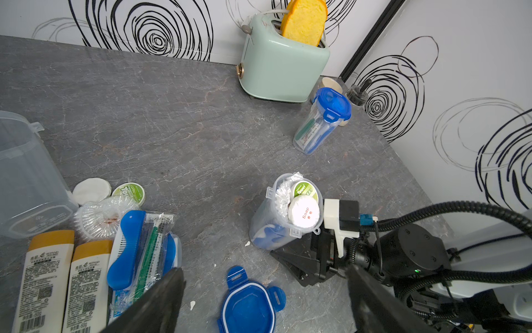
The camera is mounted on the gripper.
**How far does the blue lid at pixel [335, 104] sit from the gripper fingertips? (in m)**
0.392

**Tell me whether the container at pixel [48, 207] sits left of the fingers. Reply YES or NO.**
YES

**What's the approach distance from the fingertips to the container at pixel [48, 207]? (in m)**
0.121

